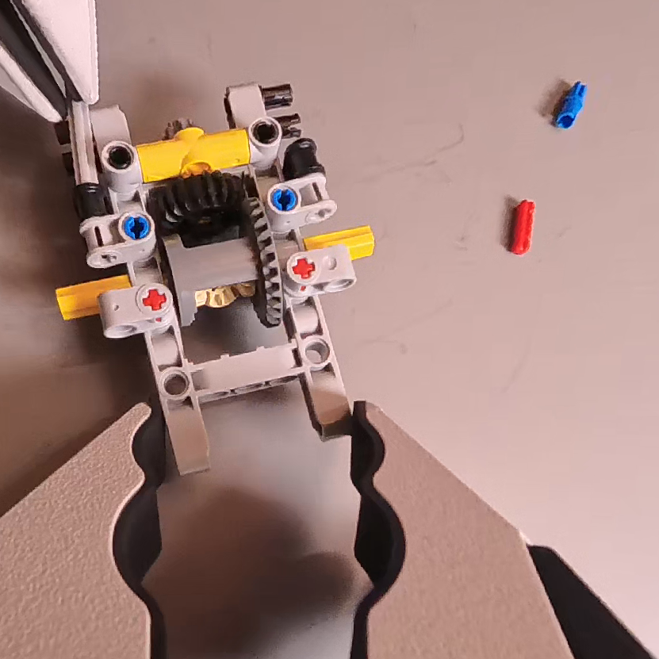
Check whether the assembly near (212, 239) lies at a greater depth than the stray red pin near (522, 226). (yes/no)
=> no
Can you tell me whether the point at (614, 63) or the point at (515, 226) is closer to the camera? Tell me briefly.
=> the point at (515, 226)
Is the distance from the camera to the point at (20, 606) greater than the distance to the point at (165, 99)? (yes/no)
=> no
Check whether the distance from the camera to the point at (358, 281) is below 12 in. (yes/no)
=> yes
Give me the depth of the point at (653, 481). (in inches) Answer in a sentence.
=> The camera is 7.1 in from the point at (653, 481).
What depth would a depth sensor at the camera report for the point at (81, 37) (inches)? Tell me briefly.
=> 5.6 in or so.
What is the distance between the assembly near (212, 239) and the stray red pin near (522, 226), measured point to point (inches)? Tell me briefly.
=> approx 3.6 in
